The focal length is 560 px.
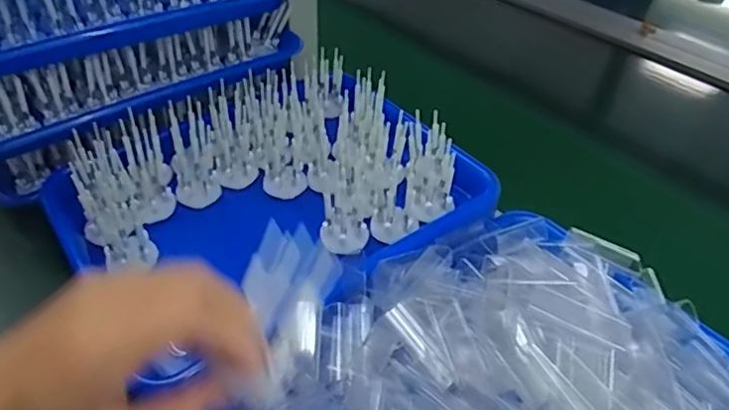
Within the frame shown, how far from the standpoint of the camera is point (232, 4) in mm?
500

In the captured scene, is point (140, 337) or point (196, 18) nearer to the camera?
point (140, 337)

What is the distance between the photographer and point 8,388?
0.222 meters

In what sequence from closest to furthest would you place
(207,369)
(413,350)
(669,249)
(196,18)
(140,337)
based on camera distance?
(140,337), (207,369), (413,350), (196,18), (669,249)

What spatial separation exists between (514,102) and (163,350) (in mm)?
1001

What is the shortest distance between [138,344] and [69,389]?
0.032m

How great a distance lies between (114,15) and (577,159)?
3.082 feet

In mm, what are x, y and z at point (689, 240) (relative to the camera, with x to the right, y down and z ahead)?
(605, 60, 1151)

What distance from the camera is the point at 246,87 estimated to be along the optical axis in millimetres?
512

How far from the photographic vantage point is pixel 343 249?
1.517 ft

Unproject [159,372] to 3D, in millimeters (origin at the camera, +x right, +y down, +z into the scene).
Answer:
(-85, 67, 232)

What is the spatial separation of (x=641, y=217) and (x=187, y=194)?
974 millimetres

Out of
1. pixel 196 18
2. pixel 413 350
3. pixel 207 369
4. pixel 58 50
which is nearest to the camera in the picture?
pixel 207 369

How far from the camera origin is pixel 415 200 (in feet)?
1.585

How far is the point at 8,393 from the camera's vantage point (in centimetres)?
22.2

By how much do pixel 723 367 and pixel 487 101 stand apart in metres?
0.788

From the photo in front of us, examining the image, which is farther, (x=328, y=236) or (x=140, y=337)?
(x=328, y=236)

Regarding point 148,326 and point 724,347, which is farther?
point 724,347

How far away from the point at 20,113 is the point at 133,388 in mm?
362

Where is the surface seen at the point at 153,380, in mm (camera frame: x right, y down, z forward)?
(-87, 71, 232)

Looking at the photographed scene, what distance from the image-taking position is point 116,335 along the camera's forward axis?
21.5 centimetres

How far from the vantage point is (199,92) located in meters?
0.502

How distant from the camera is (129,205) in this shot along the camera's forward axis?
45.5 cm
